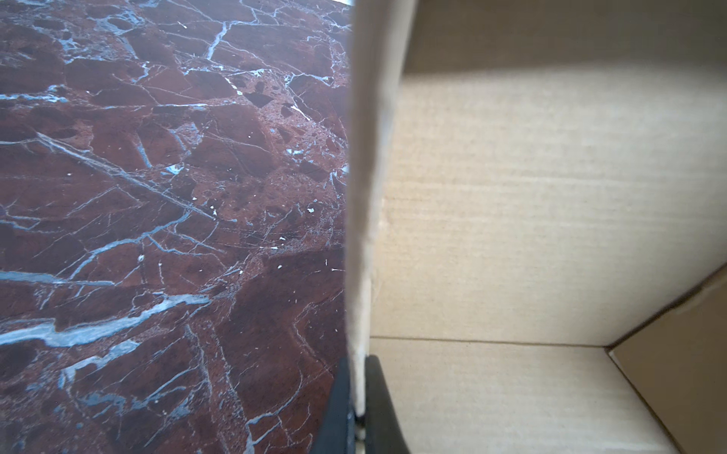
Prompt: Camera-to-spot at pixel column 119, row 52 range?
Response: 26.0 cm

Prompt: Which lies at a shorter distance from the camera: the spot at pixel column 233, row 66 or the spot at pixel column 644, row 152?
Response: the spot at pixel column 644, row 152

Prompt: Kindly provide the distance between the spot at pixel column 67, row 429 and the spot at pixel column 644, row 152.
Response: 28.9 cm

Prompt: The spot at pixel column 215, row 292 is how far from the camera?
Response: 19.8 cm

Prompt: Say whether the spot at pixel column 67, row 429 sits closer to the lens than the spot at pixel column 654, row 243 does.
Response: no

